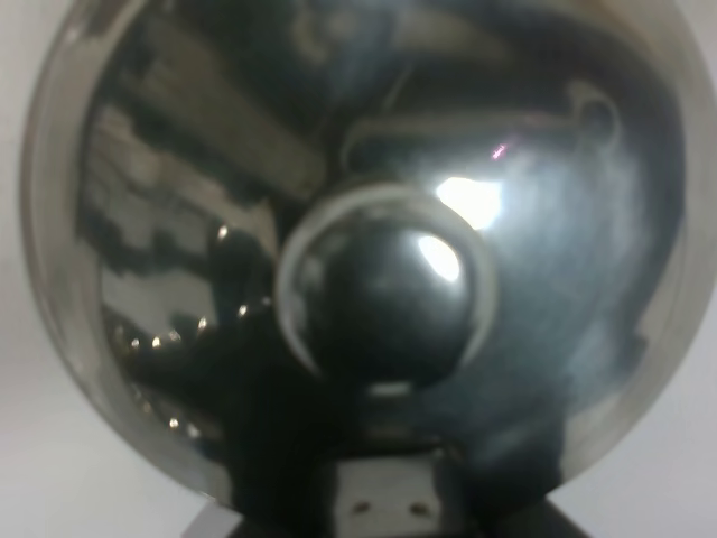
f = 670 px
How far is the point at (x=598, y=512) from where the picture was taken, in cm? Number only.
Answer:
30.9
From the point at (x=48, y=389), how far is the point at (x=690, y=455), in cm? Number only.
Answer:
26.8
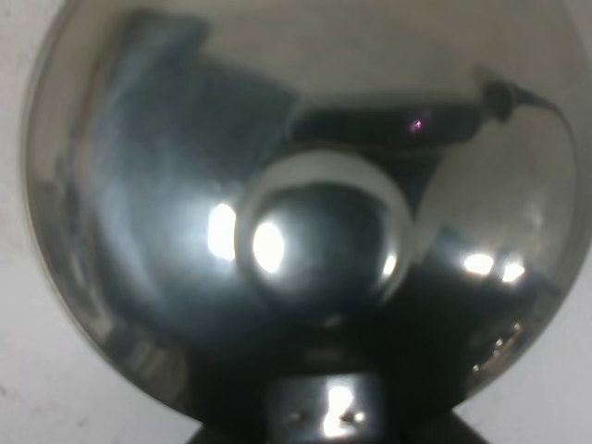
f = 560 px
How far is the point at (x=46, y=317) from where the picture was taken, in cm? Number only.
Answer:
17.3
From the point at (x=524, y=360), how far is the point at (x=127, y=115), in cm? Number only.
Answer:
14.1
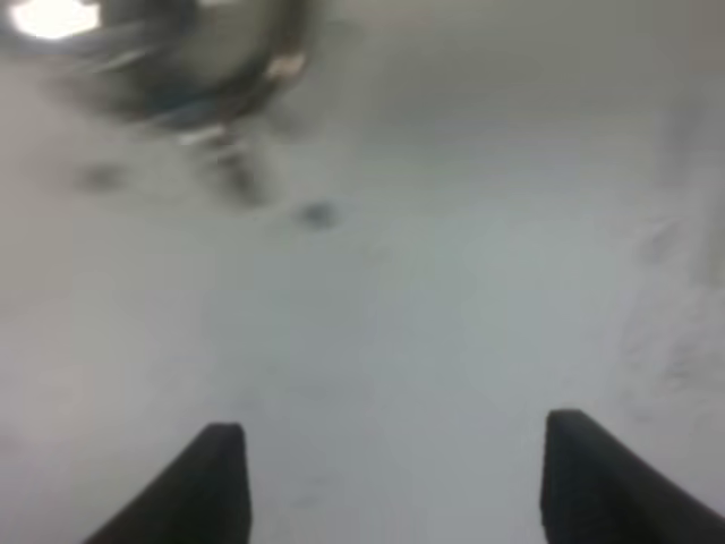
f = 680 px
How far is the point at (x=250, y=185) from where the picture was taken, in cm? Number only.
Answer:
23.0
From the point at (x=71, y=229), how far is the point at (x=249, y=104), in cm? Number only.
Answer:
7.1
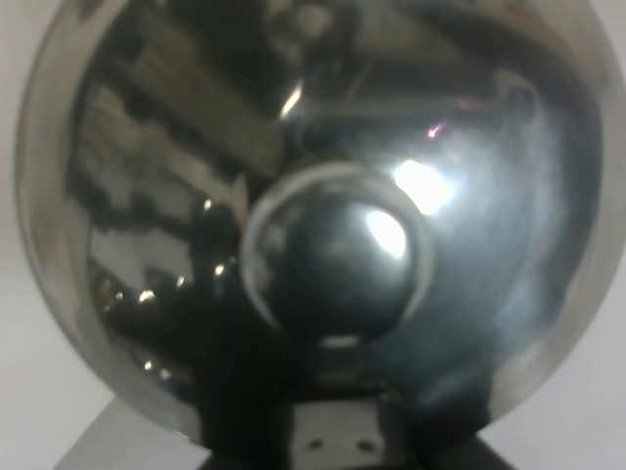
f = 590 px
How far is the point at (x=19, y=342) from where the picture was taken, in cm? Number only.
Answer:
27.1
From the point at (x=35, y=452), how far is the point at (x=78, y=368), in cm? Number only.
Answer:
7.1
